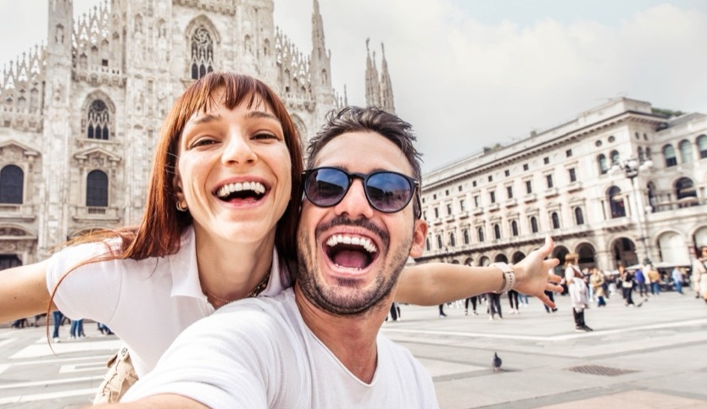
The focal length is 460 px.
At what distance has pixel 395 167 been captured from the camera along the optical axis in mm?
1438

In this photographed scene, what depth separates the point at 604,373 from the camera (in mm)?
4266

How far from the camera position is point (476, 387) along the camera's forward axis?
3.89 metres

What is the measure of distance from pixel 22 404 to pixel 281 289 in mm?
3965

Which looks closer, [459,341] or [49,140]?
[459,341]

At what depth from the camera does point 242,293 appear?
4.75 ft

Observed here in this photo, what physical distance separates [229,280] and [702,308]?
13781mm

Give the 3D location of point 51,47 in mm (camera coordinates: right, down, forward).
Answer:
(-15081, -7810, 22308)

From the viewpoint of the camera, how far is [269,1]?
29152 millimetres

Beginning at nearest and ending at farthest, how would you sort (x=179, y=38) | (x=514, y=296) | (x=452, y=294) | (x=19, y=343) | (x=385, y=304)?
(x=385, y=304) → (x=452, y=294) → (x=19, y=343) → (x=514, y=296) → (x=179, y=38)

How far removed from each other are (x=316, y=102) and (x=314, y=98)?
32 centimetres

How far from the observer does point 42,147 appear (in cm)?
2186

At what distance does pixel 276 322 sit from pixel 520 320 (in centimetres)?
1220

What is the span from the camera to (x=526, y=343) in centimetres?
682

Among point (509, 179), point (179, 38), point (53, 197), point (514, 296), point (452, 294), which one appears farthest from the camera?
point (509, 179)

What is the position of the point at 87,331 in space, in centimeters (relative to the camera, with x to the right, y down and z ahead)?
(-953, 456, 1589)

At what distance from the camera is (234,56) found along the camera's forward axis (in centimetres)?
2737

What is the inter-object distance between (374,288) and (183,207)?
2.31 feet

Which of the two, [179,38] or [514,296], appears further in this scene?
[179,38]

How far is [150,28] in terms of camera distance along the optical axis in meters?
24.8

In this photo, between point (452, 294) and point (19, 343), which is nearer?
point (452, 294)

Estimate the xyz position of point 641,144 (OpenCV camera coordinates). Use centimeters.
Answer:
(1948, -406, 3243)

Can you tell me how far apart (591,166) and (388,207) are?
36646mm
